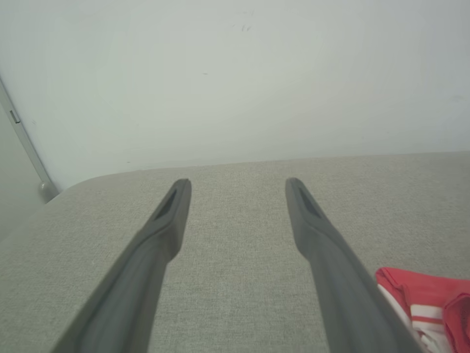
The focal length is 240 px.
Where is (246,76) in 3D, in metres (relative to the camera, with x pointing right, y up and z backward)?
(0.030, 0.250, -0.591)

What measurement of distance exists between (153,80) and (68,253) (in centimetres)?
45.8

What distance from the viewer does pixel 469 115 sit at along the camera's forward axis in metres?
0.590

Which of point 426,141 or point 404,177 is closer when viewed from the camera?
point 404,177

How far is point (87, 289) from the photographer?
10.14 inches

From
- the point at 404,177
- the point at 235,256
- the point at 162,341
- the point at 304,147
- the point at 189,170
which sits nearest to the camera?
the point at 162,341

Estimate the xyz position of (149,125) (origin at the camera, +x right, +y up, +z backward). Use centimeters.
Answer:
(-23.6, 14.5, -67.9)

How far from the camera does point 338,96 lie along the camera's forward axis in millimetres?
595

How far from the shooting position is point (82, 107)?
67.0 cm

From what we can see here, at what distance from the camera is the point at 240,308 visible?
22.0cm

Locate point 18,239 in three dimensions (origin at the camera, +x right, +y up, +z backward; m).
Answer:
(-0.318, -0.092, -0.362)

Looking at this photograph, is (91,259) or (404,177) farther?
(404,177)

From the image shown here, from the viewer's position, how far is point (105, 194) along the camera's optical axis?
0.439 metres

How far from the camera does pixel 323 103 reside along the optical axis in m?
0.607

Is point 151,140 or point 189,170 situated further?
point 151,140

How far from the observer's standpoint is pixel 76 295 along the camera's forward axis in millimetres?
253

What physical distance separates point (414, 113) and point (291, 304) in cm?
63.9

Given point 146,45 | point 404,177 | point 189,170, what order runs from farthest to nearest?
point 146,45 > point 189,170 > point 404,177

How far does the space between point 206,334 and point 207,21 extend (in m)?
0.593

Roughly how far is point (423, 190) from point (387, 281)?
0.196m

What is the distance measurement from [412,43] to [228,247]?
0.627 meters

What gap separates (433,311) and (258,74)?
1.811ft

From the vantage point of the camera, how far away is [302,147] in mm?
670
